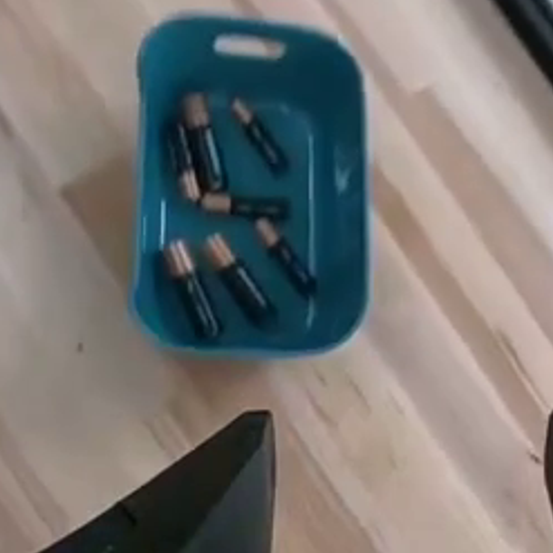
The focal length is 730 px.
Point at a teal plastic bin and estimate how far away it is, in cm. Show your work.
Location: (249, 180)
Endpoints: (248, 354), (258, 21)
Size in pixels = sqrt((258 - 248)^2 + (354 - 21)^2) = 333 px
Physical size: about 15.9 cm
Depth = focal length * physical size / size in pixels = 730 * 15.9 / 333 = 34.9 cm
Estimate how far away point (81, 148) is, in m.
0.36
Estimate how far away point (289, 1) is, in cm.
40.6
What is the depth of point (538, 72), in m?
0.44
